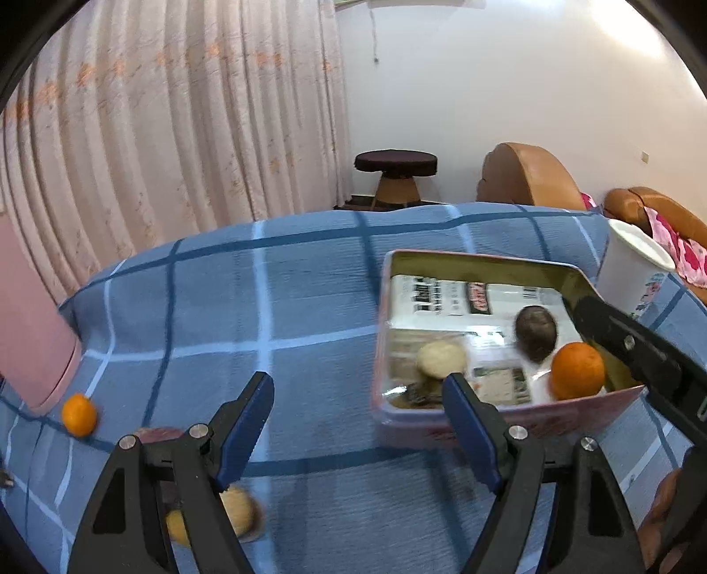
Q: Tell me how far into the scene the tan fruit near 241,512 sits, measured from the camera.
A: About 3.7in
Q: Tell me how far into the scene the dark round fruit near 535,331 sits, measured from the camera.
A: About 6.9in
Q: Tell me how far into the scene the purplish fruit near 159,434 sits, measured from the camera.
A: About 4.4in
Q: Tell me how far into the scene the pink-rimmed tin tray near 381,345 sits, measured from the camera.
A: About 6.0in
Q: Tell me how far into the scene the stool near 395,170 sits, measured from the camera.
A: About 68.9in
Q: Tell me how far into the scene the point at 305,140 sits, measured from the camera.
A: About 65.0in
